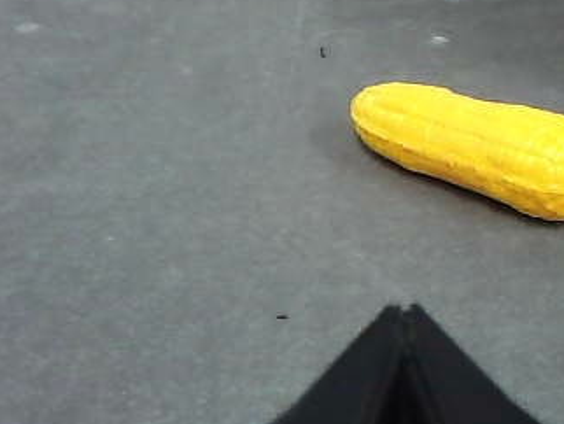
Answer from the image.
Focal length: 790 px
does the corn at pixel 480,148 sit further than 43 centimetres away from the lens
Nope
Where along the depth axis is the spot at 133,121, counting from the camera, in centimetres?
Somewhere near 46.1 centimetres.
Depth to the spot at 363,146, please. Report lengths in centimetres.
The depth is 41.0 centimetres.
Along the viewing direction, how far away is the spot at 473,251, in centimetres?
Close to 32.9 centimetres.
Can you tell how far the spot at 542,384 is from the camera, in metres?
It's roughly 0.267 metres from the lens.
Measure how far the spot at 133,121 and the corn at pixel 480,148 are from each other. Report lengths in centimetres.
~21.1 centimetres
